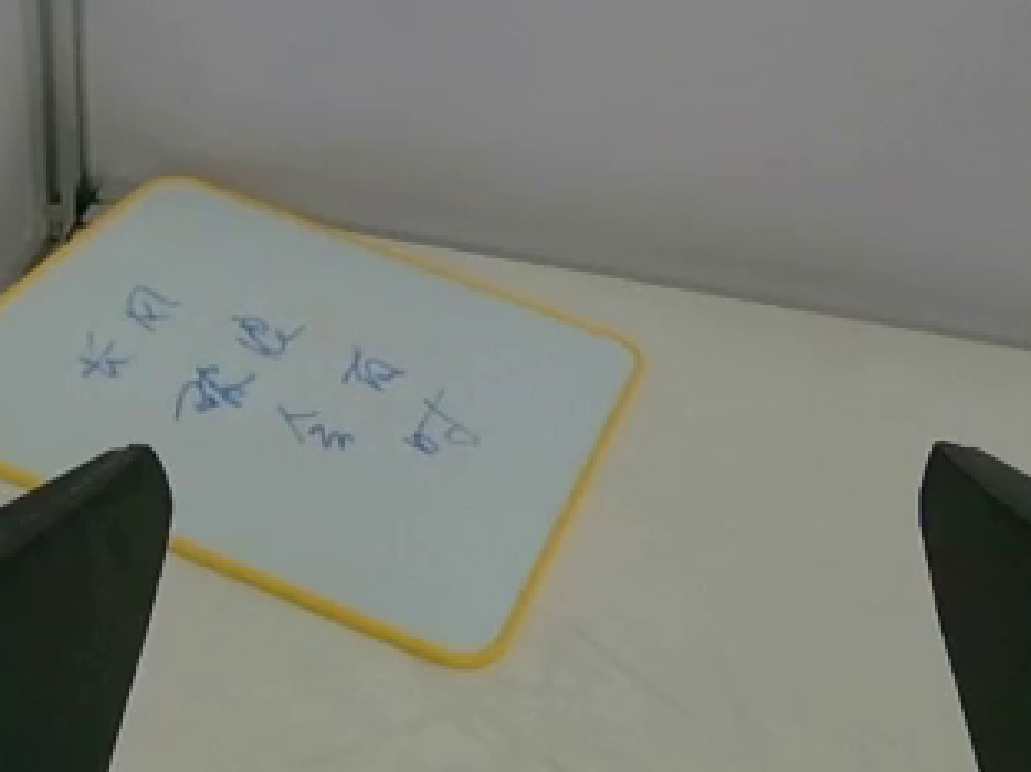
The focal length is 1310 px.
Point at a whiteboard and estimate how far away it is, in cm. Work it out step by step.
Position in the image: (372, 425)
Edges: (21, 283), (568, 514)
Size in pixels = √((568 − 21)² + (514 − 283)²) = 594 px
Physical size ≈ 34.2 cm
Distance from the camera = focal length × physical size ÷ size in pixels = 1310 × 34.2 ÷ 594 = 75.4 cm
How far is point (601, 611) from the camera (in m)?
0.63
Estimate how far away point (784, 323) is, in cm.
84.2
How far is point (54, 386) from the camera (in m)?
0.69
